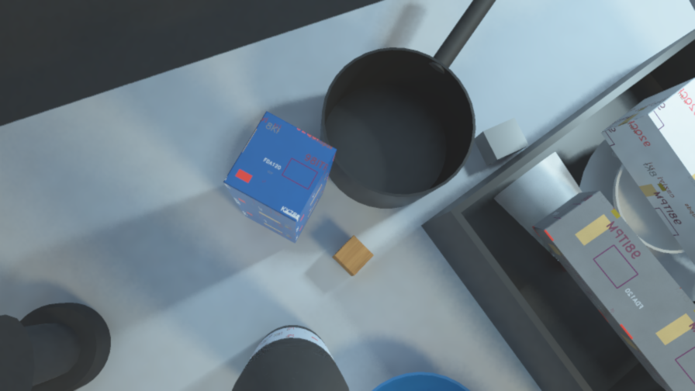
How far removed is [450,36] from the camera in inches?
22.34

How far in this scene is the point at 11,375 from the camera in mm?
374

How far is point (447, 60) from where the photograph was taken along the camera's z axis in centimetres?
56.4

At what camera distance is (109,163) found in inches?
23.51

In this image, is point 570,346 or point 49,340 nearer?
point 49,340

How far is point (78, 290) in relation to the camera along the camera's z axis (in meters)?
0.57

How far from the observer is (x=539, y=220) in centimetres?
55.6

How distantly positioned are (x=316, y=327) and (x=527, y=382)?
10.32 inches

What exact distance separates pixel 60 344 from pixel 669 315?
572mm

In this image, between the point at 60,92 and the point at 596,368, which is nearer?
the point at 596,368

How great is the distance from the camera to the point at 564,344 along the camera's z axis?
24.09 inches

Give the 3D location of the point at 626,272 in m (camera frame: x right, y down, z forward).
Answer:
(0.259, 0.072, 0.466)

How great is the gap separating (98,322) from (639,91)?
2.425ft

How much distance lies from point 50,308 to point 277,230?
0.822ft

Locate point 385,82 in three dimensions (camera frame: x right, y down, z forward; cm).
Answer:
(4.8, -14.4, 64.2)

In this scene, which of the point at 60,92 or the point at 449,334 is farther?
the point at 60,92

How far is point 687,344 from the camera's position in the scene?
0.45 meters
